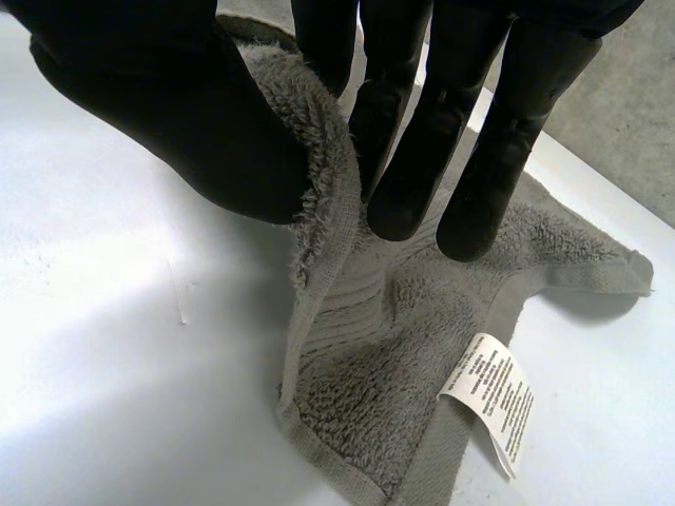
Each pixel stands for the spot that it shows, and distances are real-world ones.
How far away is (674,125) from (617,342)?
34.6cm

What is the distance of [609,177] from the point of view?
0.570 meters

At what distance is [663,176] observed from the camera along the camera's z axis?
528 mm

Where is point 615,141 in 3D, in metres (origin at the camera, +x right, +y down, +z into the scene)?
(0.381, -0.146, 0.557)

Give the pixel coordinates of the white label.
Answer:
(496,401)

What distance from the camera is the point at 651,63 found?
1.691ft

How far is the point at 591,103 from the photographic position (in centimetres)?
56.8

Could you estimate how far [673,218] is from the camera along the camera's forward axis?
0.528 m

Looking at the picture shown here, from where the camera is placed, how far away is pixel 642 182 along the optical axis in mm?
545

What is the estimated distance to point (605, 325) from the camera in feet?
1.126

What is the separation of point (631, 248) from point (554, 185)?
10.7 centimetres

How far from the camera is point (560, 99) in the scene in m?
0.593

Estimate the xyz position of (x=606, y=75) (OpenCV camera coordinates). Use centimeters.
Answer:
(36.5, -23.3, 54.9)
